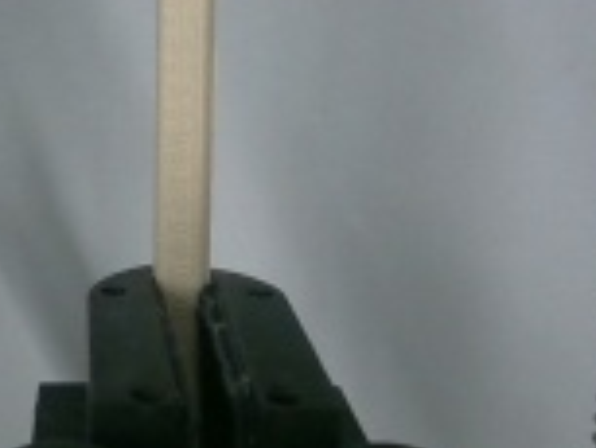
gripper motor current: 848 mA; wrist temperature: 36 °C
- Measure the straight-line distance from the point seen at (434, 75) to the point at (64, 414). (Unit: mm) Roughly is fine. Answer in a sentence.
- It comes to 113 millimetres.
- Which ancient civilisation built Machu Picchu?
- The Inca
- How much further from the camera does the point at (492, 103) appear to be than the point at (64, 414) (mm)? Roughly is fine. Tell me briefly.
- Around 92 millimetres deeper.
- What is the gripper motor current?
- The gripper motor current is 848 mA.
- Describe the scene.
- A black two-jawed gripper reaches in from the bottom of the view, with a pale, wood-coloured stick between its jaws. The stick runs up past the top edge of the picture. Behind it is a plain, slightly blurry grey background with soft shading.
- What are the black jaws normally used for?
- Gripping and holding objects
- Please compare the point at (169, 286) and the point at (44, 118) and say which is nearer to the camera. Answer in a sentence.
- That would be the point at (169, 286).
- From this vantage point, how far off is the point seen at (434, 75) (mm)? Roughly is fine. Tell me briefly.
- 170 millimetres or so.
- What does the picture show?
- A black gripper with a pale, straight stick between its jaws against a plain grey background.
